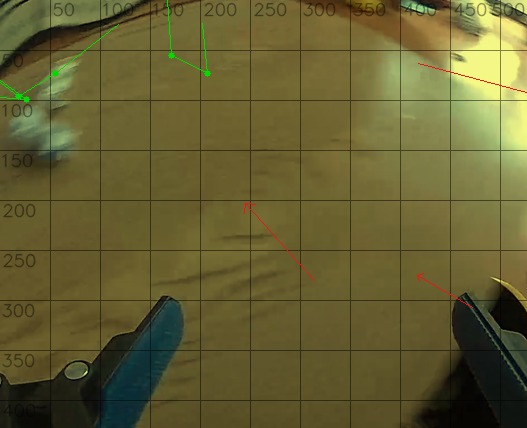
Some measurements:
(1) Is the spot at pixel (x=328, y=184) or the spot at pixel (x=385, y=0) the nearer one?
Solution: the spot at pixel (x=328, y=184)
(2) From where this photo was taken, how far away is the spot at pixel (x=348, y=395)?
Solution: 156mm
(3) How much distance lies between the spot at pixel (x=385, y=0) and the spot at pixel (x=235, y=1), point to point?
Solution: 1582mm
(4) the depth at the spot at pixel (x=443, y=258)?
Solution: 204mm
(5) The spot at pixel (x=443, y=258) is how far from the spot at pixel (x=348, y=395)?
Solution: 110mm
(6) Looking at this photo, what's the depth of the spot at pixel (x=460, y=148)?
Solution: 270mm
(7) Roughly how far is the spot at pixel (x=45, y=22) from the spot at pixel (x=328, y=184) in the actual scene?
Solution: 893mm
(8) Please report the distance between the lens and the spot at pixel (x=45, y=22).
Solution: 663mm
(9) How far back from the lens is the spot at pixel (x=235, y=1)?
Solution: 457mm
